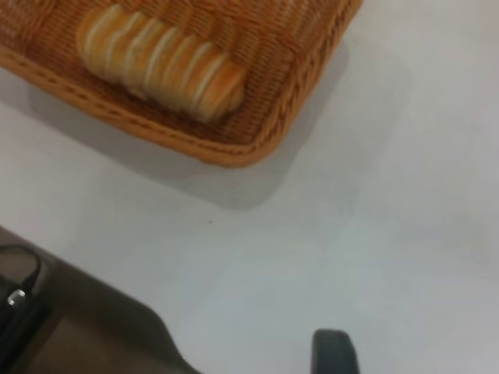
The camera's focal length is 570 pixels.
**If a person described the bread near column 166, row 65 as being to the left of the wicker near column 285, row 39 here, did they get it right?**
yes

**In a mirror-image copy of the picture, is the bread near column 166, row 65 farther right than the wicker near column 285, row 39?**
yes

